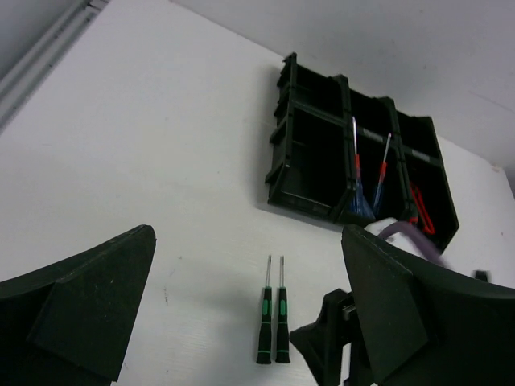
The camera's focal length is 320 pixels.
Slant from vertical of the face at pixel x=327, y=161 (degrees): 2
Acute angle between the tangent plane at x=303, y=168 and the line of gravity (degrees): 89
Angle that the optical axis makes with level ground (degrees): 53
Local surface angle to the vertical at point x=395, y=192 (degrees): 6
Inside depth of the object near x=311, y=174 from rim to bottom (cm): 7.3
